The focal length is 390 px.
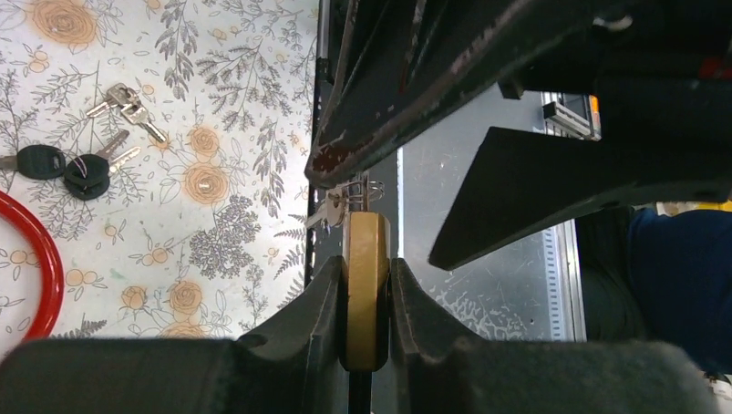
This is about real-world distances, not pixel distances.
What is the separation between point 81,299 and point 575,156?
1.149 feet

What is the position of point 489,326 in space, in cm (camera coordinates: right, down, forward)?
(18.2, 17.4, 56.7)

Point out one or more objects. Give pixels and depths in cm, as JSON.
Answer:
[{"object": "padlock", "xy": [366, 274], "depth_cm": 11.1}]

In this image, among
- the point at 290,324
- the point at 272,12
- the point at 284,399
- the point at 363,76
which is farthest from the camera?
the point at 272,12

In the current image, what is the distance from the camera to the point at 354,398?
10.6 centimetres

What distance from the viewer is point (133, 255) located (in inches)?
12.87

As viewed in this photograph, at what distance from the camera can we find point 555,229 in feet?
2.388

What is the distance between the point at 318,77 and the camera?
474mm

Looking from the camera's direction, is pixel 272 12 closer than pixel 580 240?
Yes

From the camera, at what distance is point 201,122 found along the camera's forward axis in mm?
382

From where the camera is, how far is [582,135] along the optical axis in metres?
0.845

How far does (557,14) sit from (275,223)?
35.4 cm

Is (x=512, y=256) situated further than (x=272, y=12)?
Yes

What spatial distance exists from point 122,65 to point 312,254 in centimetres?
24.9

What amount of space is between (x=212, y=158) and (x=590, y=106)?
93.5 cm

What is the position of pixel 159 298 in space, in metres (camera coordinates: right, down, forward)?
(-0.175, 0.078, 0.332)

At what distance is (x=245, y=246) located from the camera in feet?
1.260

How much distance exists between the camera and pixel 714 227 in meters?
0.784
